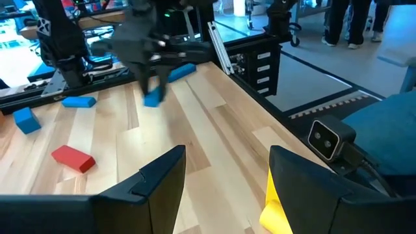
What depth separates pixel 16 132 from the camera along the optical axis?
429mm

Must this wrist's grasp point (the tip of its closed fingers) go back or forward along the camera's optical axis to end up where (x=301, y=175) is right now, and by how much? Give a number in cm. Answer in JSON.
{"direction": "back", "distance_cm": 3.3}

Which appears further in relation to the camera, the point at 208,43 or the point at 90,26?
the point at 90,26

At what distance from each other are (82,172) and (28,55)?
3.72 m

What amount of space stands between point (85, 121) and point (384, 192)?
0.50 meters

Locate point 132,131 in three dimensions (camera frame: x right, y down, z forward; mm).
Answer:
(-144, 22, 391)

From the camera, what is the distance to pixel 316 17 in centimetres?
358.5

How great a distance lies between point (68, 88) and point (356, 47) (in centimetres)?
291.0

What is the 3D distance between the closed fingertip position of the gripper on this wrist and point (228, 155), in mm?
208

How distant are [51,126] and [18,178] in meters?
0.14

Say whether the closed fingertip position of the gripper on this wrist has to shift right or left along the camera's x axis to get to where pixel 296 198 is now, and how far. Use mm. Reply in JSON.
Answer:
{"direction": "right", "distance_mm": 23}

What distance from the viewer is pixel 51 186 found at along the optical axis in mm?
306

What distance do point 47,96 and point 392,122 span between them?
0.90 meters

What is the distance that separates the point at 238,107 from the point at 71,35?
1.336 ft

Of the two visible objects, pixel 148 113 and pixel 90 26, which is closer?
pixel 148 113

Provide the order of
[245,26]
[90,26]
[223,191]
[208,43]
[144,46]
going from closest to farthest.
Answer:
[144,46] → [223,191] → [208,43] → [90,26] → [245,26]

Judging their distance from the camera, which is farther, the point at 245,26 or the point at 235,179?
the point at 245,26

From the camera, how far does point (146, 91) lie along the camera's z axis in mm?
351

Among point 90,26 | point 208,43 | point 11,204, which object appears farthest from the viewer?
point 90,26

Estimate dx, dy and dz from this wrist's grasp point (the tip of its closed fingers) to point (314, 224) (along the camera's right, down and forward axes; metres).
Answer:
(0.025, 0.016, -0.041)

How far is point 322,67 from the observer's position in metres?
2.14

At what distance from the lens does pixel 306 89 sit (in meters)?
1.84

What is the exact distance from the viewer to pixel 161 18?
0.29 meters

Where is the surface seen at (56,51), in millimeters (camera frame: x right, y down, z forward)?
(-343, -150, 465)

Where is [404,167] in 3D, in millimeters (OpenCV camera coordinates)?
(488, 123, 524)

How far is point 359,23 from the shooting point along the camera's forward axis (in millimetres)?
2307

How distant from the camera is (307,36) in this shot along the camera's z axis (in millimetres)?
2905
